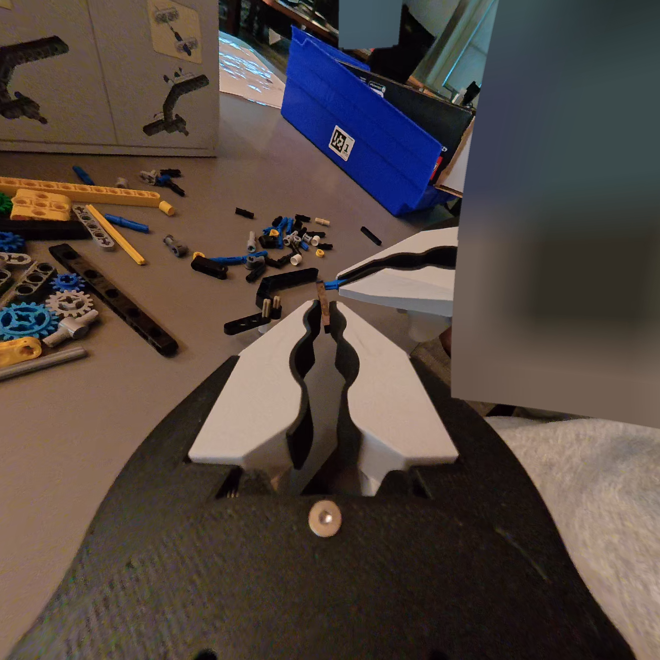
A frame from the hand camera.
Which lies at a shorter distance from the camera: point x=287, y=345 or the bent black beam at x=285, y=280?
point x=287, y=345
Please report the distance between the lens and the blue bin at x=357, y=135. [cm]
~38.9 centimeters
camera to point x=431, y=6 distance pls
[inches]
~172.1 inches
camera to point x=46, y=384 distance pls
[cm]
~11.9 centimeters
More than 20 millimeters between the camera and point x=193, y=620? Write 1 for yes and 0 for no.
1
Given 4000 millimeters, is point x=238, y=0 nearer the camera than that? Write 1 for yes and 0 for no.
1
